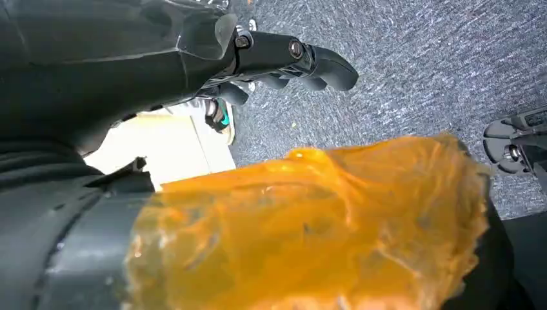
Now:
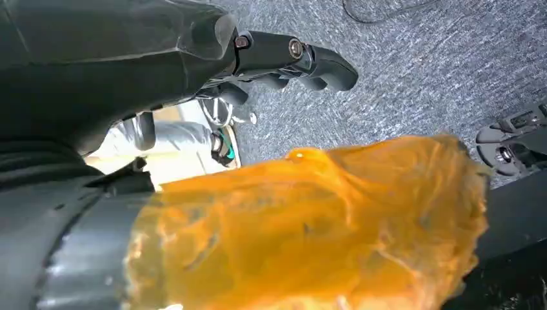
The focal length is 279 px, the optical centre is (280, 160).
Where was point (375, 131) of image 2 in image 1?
[379, 112]
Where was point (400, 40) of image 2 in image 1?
[420, 17]
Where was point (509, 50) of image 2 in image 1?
[538, 41]
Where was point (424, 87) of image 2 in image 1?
[437, 72]
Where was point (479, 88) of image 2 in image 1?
[497, 79]
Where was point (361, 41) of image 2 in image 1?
[377, 14]
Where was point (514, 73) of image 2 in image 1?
[538, 66]
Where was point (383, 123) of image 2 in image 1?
[388, 105]
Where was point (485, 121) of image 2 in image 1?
[497, 114]
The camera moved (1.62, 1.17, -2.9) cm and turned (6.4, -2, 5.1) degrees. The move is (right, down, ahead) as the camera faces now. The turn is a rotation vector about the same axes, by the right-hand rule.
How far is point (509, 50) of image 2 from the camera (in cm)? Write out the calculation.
Match in image 1: (538, 41)
Lens distortion: small
With the camera's turn undone = (538, 41) rotated by (-6.4, 2, -5.1) degrees = (534, 51)
Parallax in x = 534 − 509 = 25 px
Pixels from centre = 534 − 280 = 254 px
Depth = (focal length × move right − pixels from centre × move ahead) ÷ parallax = (279 × 1.62 − 254 × (-2.9)) ÷ 25 = (451.98 − (-736.6)) ÷ 25 = 1188.58 ÷ 25 = 47.5 cm
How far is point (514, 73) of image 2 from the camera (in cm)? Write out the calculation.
Match in image 1: (538, 66)
Lens distortion: small
With the camera's turn undone = (538, 66) rotated by (-6.4, 2, -5.1) degrees = (539, 75)
Parallax in x = 539 − 514 = 25 px
Pixels from centre = 539 − 280 = 259 px
Depth = (focal length × move right − pixels from centre × move ahead) ÷ parallax = (279 × 1.62 − 259 × (-2.9)) ÷ 25 = (451.98 − (-751.1)) ÷ 25 = 1203.08 ÷ 25 = 48.1 cm
